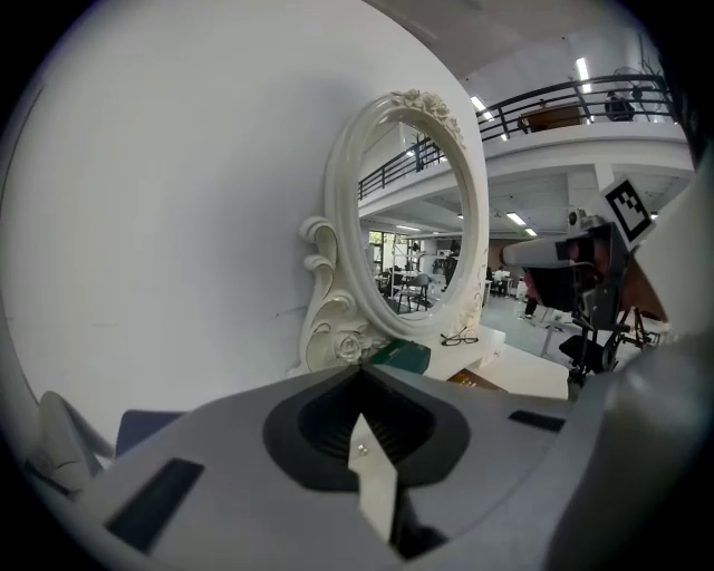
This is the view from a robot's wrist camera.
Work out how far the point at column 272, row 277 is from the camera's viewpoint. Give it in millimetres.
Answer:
That's 277 millimetres.
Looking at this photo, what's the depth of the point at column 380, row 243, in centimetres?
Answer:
It's 486.3 centimetres away.
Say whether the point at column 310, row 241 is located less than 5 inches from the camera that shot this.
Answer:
no
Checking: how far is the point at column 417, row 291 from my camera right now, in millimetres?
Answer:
It's 3746 millimetres away.
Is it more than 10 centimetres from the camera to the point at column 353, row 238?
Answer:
yes
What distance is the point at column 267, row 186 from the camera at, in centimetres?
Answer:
Its depth is about 24.1 centimetres.
